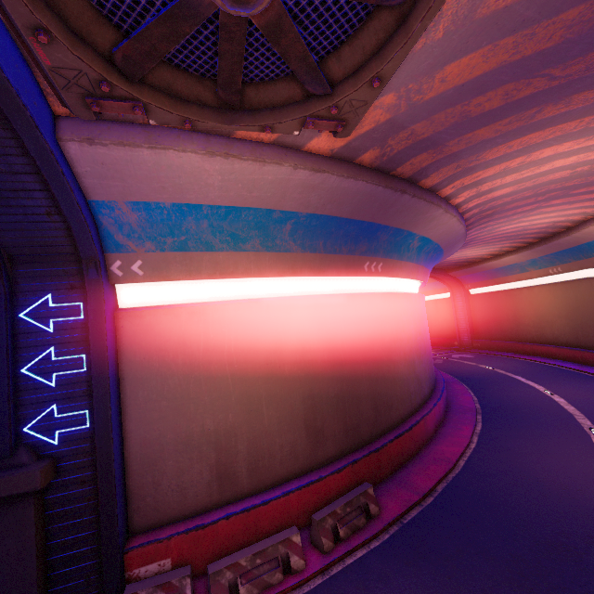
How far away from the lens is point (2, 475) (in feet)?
22.0

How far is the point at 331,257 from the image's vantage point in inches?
462

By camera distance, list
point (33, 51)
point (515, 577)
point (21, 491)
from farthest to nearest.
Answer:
point (515, 577) → point (21, 491) → point (33, 51)

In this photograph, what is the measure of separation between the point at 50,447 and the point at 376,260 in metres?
12.8

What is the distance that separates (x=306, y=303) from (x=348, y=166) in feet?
16.3

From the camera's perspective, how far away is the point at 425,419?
590 inches

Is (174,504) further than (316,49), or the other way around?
(174,504)

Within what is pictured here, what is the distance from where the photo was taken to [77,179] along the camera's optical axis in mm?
6848

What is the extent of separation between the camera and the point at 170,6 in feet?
12.6

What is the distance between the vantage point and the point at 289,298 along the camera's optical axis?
36.4 ft

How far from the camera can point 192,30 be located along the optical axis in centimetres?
422

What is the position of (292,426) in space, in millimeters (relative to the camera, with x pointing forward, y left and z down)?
(10586, 149, 4615)

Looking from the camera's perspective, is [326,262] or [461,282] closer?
[326,262]

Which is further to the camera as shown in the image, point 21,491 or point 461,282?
point 461,282

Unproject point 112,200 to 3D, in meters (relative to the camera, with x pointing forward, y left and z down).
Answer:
(7.52, 4.67, -2.46)

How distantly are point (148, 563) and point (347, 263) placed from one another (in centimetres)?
1134

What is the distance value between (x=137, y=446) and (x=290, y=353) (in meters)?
5.46

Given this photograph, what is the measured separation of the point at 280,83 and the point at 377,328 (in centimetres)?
1070

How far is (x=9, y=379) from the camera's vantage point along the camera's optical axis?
7.24 m

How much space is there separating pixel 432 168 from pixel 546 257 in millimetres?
25983

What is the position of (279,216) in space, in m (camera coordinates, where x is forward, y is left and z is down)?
(9.61, 0.56, -2.60)

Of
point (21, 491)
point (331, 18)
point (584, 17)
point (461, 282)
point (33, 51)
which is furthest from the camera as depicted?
point (461, 282)

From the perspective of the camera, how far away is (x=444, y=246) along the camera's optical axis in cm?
1870
